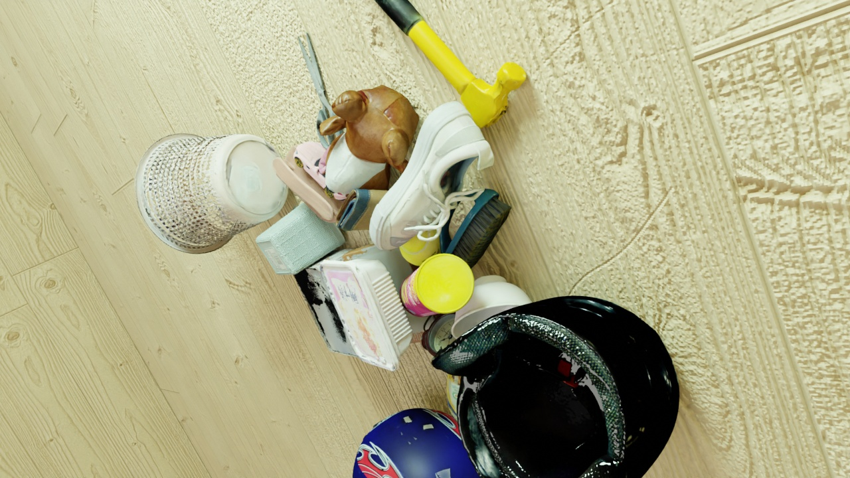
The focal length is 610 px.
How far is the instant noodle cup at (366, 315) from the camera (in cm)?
91.3
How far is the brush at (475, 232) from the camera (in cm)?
79.3
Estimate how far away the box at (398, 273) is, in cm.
102.3
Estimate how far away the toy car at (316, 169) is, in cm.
95.1
